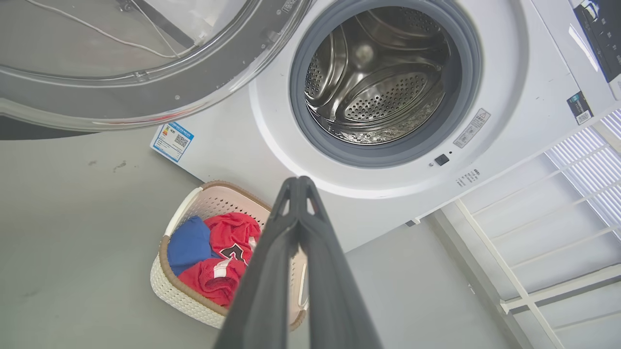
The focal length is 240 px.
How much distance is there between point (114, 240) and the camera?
45.2cm

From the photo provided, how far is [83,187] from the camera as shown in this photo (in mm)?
466

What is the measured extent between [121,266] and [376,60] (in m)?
0.835

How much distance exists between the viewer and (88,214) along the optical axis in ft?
1.464

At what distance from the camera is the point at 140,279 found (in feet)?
1.458

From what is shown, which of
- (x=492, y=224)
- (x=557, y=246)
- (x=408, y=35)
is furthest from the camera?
(x=492, y=224)

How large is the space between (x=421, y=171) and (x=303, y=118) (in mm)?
288

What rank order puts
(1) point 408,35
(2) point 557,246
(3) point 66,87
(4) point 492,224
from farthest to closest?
1. (4) point 492,224
2. (2) point 557,246
3. (1) point 408,35
4. (3) point 66,87

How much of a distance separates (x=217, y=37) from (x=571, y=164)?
2048 millimetres

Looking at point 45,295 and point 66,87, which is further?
point 45,295

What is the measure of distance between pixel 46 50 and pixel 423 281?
137.7cm

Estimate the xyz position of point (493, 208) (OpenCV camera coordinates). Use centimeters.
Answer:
(132.1, 28.3, 165.0)

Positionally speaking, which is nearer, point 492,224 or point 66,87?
point 66,87

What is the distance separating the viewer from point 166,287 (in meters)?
0.370

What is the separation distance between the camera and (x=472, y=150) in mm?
481

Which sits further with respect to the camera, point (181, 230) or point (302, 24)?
point (181, 230)

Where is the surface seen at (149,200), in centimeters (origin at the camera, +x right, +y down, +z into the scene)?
(-36.2, 7.2, 53.8)

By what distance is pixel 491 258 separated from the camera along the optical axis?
62.91 inches

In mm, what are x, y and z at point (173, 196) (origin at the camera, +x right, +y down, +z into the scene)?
(-328, 68, 581)

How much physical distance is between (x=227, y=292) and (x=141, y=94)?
37.3cm

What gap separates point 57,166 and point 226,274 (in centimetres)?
40.9

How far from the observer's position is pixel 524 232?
1.495 meters

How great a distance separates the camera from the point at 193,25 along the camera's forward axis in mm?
258
